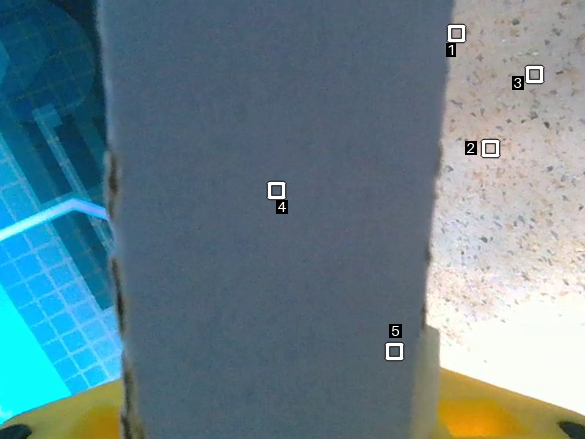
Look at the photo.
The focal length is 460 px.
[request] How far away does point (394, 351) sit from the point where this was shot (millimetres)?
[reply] 51 millimetres
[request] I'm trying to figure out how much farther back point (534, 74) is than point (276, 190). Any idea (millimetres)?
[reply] 102 millimetres
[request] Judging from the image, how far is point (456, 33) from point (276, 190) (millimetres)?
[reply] 155 millimetres
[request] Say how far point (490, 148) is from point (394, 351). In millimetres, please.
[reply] 154 millimetres
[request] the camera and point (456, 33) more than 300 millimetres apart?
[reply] no
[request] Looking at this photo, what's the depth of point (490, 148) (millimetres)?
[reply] 182 millimetres
